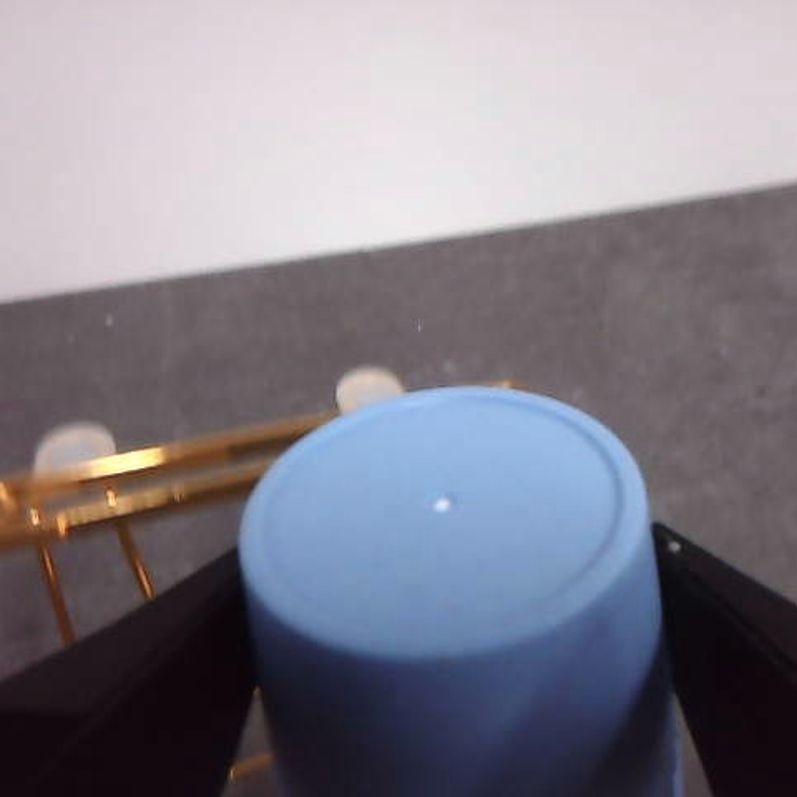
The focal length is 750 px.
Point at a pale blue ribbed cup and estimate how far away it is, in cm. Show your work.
Location: (447, 548)
Edge pixels: (250, 619), (656, 582)
Apparent span = sqrt((656 - 250)**2 + (619 - 582)**2) = 408 px
Actual span ~ 5.3 cm
Distance from the camera = focal length * actual span / apparent span = 750 * 5.3 / 408 = 9.7 cm
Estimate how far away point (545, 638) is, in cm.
8.7
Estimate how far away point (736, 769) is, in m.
0.101
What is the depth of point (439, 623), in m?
0.087
